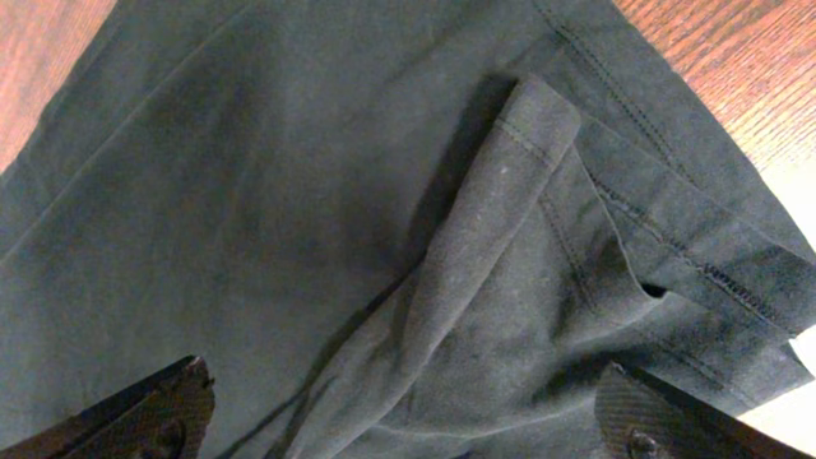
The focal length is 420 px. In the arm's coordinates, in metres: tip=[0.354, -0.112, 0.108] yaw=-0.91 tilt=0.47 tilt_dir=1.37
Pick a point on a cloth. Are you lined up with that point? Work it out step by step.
Cloth: pixel (412, 204)
Going straight down, the gripper lands at: (474, 286)
Gap right in the picture: about -0.033 m
Gap up in the picture: about 0.037 m
Picture right, in the arm's axes = (cos(yaw), sin(yaw)) = (cos(-0.91), sin(-0.91)) = (0.614, -0.790)
Picture up, in the arm's axes = (-sin(yaw), cos(yaw)) = (0.790, 0.614)
Move = gap right * picture right + gap up * picture up = -0.033 * (0.614, -0.790) + 0.037 * (0.790, 0.614) = (0.009, 0.049) m
Goal = tip + move = (0.354, -0.112) + (0.009, 0.049) = (0.363, -0.063) m
Length of the move = sqrt(0.009^2 + 0.049^2) = 0.050 m
Lined up (within 0.02 m)? 0.050 >= 0.02, so no
